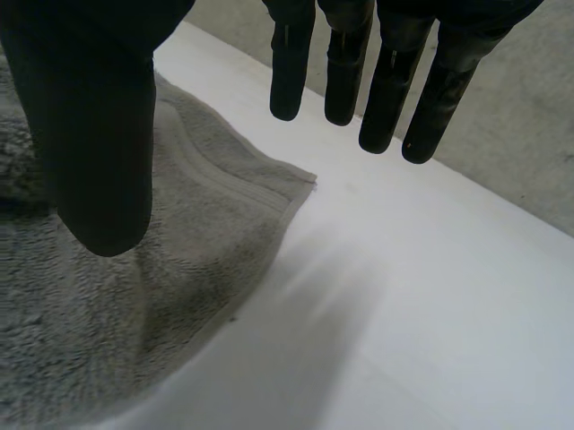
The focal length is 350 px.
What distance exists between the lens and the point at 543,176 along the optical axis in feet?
1.92

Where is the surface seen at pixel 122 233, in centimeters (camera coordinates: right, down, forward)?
(-3.9, 0.5, 8.5)

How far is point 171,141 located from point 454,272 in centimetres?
28.0

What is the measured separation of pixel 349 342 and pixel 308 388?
45 millimetres

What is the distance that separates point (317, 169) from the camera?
398 millimetres

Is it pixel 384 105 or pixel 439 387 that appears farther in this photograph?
pixel 439 387

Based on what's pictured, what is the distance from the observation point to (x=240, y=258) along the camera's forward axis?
229 mm

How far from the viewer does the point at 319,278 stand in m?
0.25

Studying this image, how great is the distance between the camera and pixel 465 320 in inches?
10.75

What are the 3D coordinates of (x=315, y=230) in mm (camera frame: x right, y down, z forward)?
(26, 16, 297)

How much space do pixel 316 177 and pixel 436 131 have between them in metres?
0.24

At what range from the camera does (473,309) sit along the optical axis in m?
0.29

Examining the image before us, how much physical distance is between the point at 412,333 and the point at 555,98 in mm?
526

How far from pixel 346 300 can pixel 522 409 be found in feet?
0.41

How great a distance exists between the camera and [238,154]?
13.76 inches

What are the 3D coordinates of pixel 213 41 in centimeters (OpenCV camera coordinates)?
(-15.5, -37.8, 77.9)

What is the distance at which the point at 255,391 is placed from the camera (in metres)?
0.16

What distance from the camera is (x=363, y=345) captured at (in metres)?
0.21

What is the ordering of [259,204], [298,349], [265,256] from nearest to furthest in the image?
[298,349], [265,256], [259,204]

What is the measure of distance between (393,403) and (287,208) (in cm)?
17.0

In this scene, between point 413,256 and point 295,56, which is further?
point 413,256

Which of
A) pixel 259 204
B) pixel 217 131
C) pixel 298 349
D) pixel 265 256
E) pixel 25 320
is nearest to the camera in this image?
pixel 25 320

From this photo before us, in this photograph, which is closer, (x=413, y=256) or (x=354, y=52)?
(x=354, y=52)
